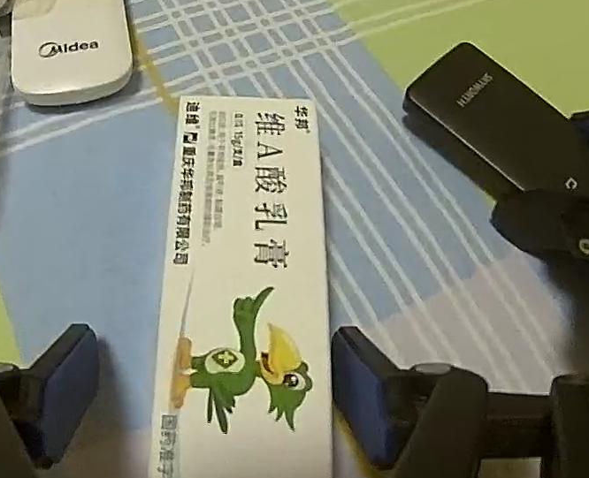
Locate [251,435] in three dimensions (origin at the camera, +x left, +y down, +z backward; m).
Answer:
(0.008, 0.041, -0.135)

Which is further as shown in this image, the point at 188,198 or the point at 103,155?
the point at 103,155

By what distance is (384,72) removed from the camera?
0.23 meters

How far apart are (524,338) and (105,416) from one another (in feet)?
0.39

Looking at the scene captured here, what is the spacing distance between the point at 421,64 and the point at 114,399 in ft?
0.52

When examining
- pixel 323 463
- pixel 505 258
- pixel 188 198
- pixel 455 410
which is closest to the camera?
pixel 455 410

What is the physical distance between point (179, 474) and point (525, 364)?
10.3 centimetres

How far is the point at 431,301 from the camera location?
185 millimetres

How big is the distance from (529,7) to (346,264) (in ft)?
0.51

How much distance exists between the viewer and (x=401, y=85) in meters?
0.23

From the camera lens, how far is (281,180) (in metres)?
0.17

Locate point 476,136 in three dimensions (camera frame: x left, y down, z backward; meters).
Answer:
(-0.057, -0.031, -0.198)

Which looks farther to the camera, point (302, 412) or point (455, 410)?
point (302, 412)

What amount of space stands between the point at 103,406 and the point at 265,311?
50mm

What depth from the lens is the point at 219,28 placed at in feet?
0.76

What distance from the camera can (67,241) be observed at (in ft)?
0.59

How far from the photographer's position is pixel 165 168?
0.20 meters

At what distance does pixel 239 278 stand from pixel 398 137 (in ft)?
0.29

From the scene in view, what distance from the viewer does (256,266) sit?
155mm

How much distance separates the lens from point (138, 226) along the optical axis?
18.7cm

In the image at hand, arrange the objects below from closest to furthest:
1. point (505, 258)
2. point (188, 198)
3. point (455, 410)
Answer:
1. point (455, 410)
2. point (188, 198)
3. point (505, 258)

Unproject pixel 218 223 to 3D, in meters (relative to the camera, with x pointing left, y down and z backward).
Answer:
(0.018, -0.004, -0.160)

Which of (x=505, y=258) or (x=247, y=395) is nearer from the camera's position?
(x=247, y=395)
